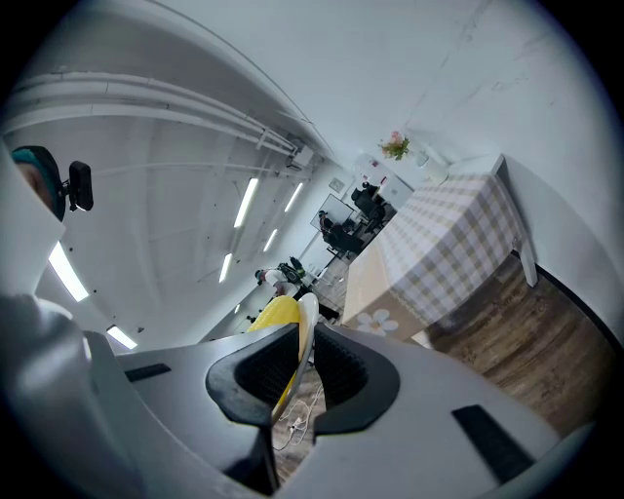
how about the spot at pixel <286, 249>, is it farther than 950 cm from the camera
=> No.
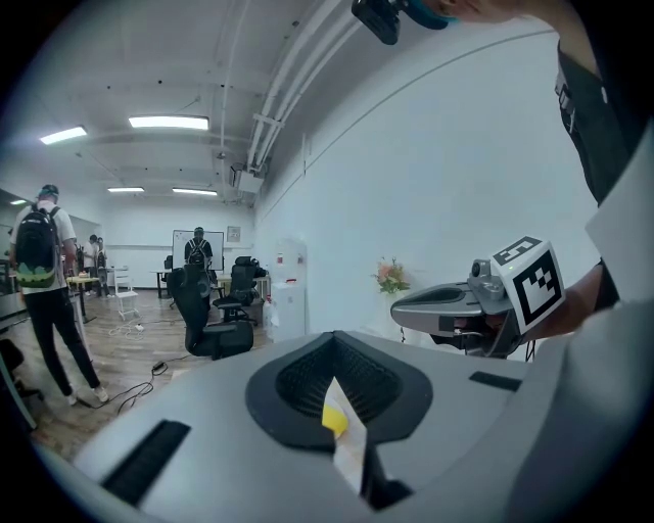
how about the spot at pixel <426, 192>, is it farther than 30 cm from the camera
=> Yes.
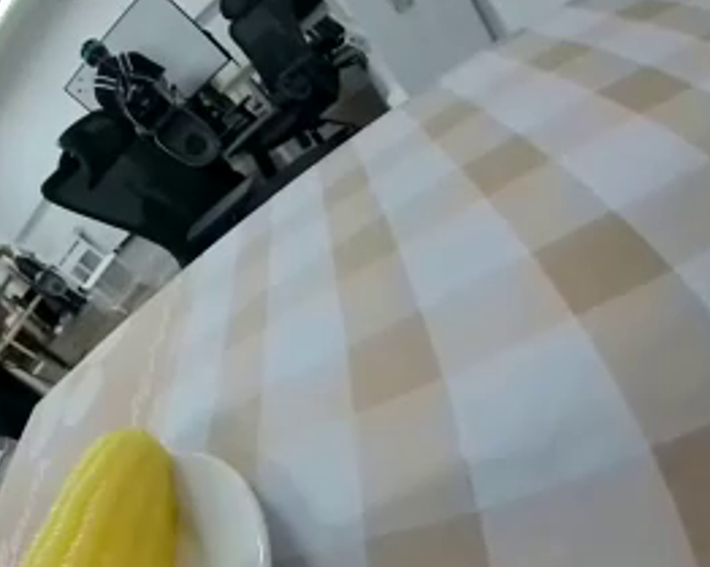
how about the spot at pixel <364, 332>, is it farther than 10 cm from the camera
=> Yes.
